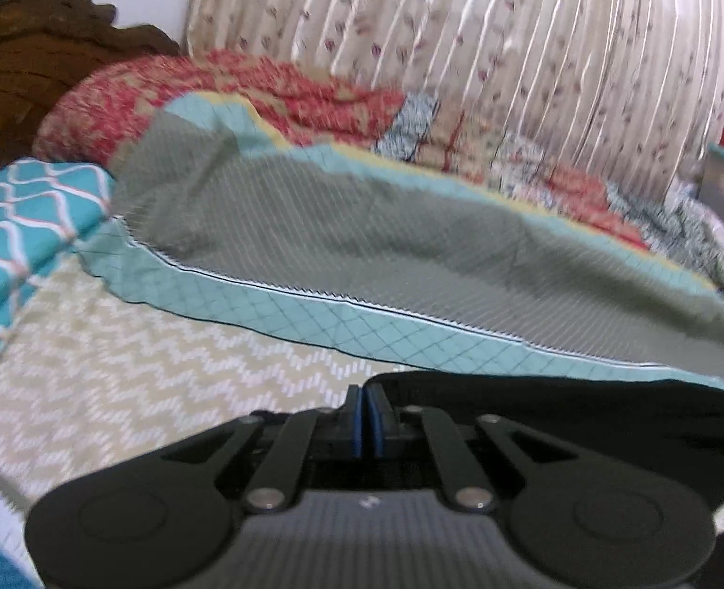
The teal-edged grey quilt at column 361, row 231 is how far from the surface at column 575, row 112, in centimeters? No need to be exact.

101

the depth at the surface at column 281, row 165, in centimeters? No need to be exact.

51

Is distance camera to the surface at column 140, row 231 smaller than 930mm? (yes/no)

yes

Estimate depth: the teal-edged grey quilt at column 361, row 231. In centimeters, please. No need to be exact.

50

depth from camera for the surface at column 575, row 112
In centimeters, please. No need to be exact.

92

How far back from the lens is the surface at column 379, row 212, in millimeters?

505

